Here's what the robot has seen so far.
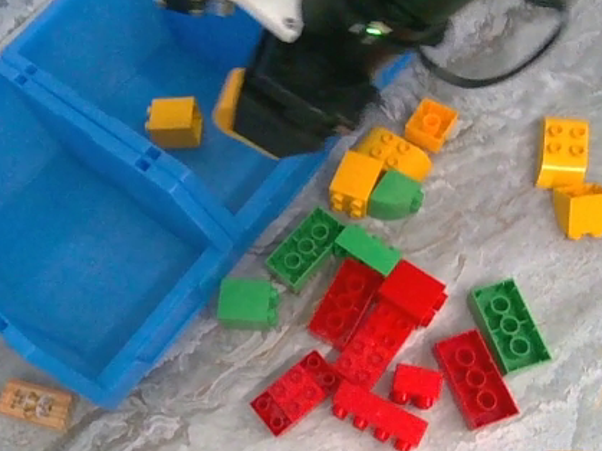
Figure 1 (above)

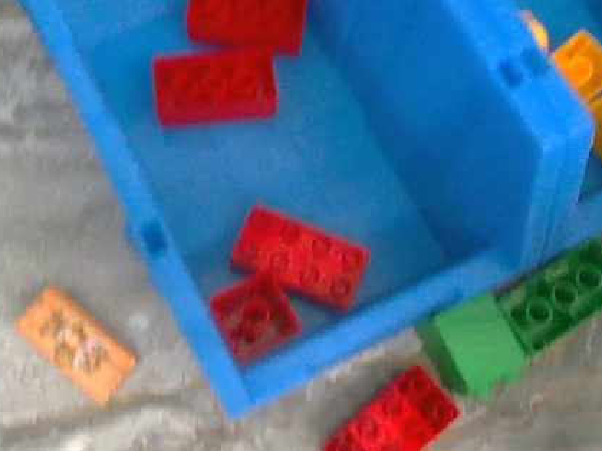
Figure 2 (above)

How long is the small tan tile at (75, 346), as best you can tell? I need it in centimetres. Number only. 6
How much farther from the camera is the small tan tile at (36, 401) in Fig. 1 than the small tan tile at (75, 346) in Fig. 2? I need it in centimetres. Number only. 17
